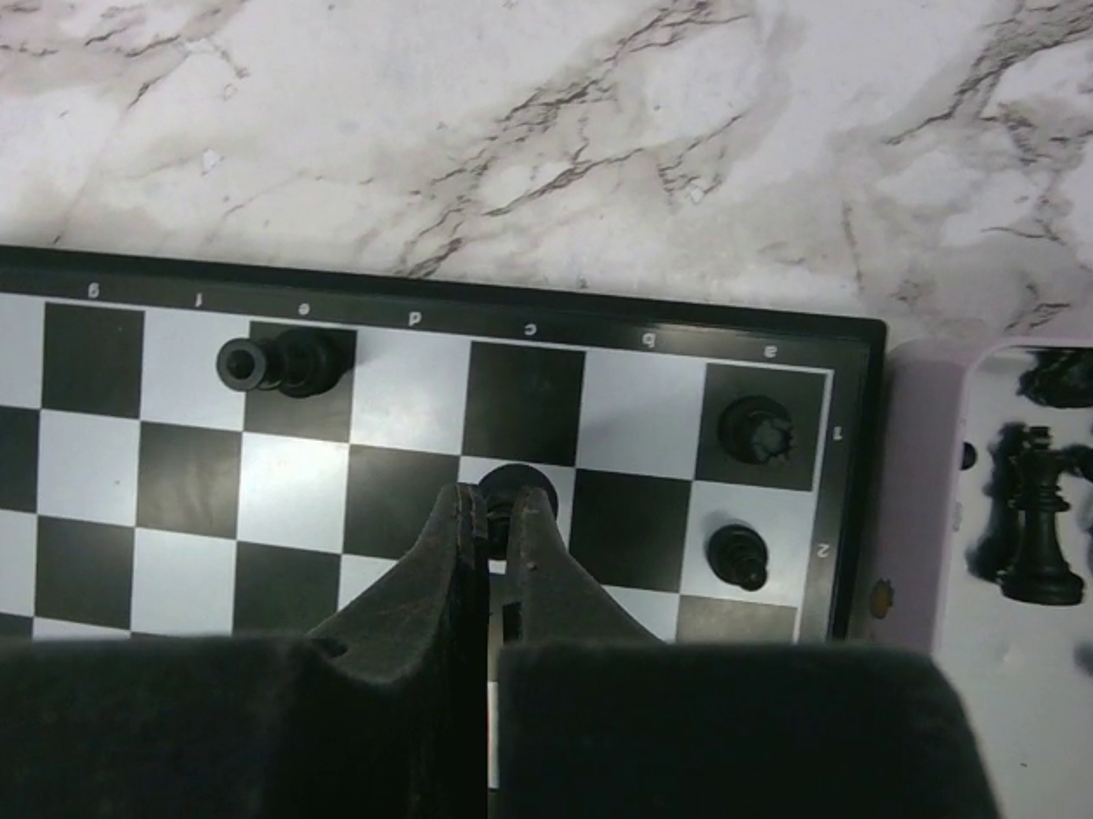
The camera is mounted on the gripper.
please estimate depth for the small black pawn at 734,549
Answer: Looks like 20 centimeters.
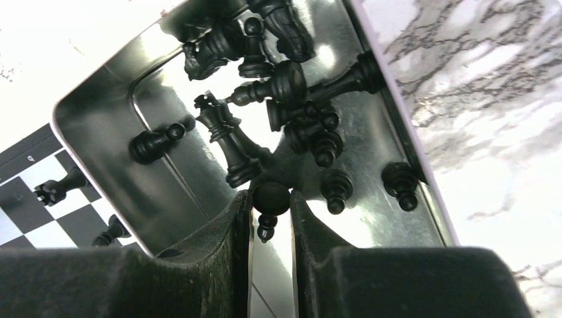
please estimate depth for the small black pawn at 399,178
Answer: Looks like 13 centimeters.
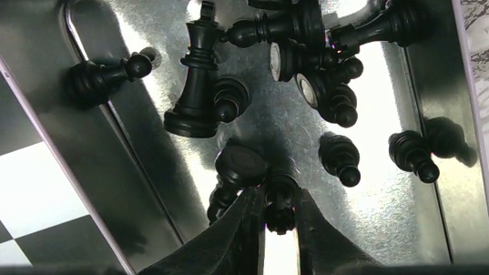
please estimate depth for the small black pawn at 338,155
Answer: Looks like 16 centimeters.
